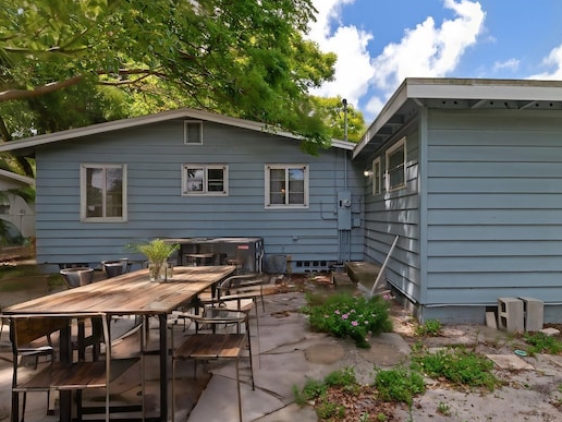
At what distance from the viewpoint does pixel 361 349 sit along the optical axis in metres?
3.50

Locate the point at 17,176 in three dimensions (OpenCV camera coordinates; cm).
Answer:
(-1001, -137, 1338)

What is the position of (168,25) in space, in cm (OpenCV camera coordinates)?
(-187, -309, 555)

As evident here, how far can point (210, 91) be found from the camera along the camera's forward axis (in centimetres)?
726

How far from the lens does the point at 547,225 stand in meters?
4.11

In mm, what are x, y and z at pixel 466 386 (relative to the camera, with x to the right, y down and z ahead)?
(1552, 1459, 2727)

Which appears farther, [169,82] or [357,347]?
[169,82]

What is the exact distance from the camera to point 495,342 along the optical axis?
3.59 metres

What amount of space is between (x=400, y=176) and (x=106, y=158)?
6596 mm

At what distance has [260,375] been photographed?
3.02m

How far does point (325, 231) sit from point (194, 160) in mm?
3529

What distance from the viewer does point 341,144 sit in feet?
24.9

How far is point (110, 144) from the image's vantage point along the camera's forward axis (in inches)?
313

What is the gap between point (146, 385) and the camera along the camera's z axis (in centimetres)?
291

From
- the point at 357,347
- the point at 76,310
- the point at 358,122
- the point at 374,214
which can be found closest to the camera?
the point at 76,310

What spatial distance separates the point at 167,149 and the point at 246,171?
6.30 feet

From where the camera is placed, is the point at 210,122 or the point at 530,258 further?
the point at 210,122

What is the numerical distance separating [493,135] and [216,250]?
558cm

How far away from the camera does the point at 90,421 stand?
2355 mm

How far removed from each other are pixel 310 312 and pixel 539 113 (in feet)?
13.2

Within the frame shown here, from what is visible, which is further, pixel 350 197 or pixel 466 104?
pixel 350 197

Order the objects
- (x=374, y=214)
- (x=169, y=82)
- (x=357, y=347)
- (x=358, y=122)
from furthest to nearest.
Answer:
(x=358, y=122) → (x=169, y=82) → (x=374, y=214) → (x=357, y=347)

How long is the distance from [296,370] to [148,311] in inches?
61.3
